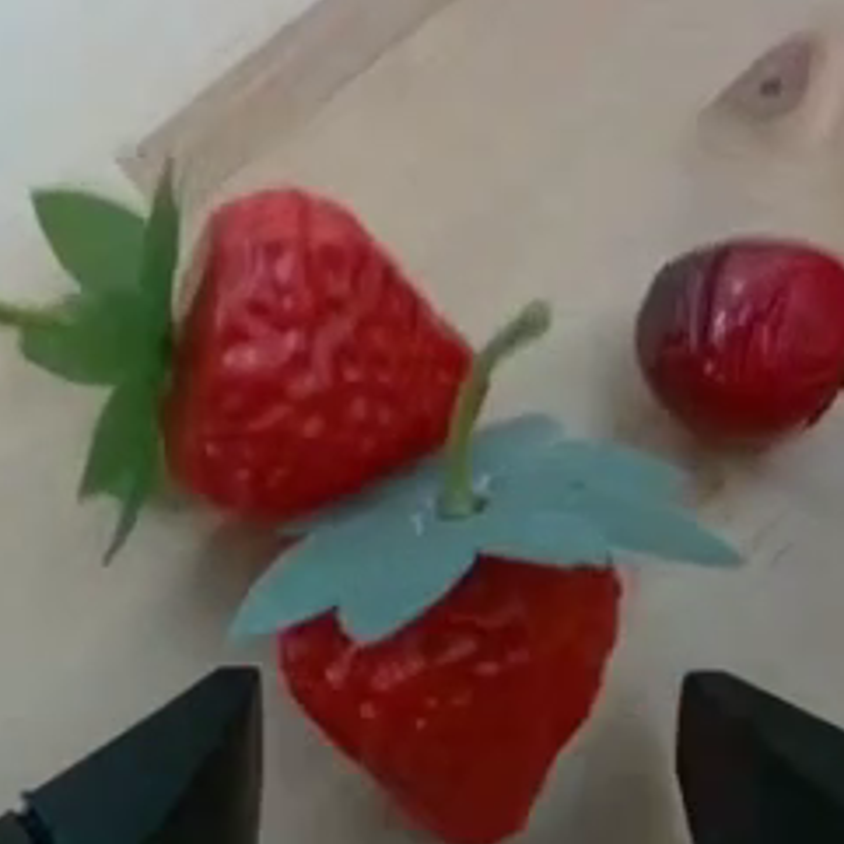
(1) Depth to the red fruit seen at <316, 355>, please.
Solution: 4.1 inches
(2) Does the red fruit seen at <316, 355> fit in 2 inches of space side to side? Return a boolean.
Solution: true
